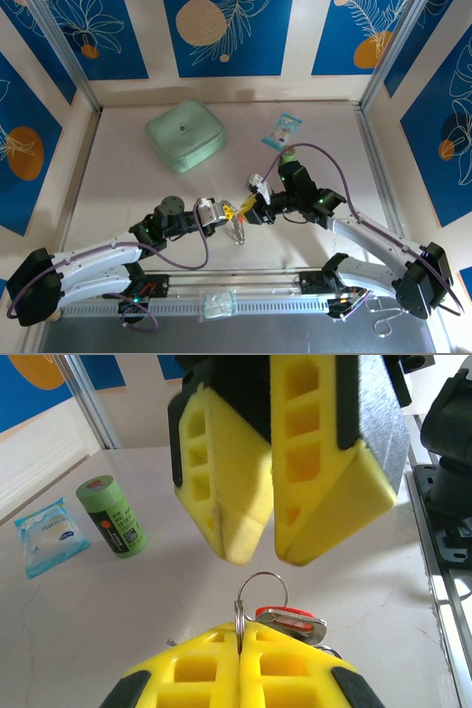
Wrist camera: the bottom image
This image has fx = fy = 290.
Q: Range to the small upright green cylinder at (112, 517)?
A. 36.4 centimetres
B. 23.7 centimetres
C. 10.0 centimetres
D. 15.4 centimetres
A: A.
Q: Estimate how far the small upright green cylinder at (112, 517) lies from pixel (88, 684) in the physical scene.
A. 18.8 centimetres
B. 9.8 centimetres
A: A.
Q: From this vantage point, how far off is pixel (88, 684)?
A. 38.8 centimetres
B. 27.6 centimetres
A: B.
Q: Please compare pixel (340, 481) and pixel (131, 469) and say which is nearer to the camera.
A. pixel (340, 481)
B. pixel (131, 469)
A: A.
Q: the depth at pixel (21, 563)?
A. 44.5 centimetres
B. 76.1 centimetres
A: A.
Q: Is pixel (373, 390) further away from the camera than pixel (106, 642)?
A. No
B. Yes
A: A.
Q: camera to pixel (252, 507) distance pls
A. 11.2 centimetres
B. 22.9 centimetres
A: A.
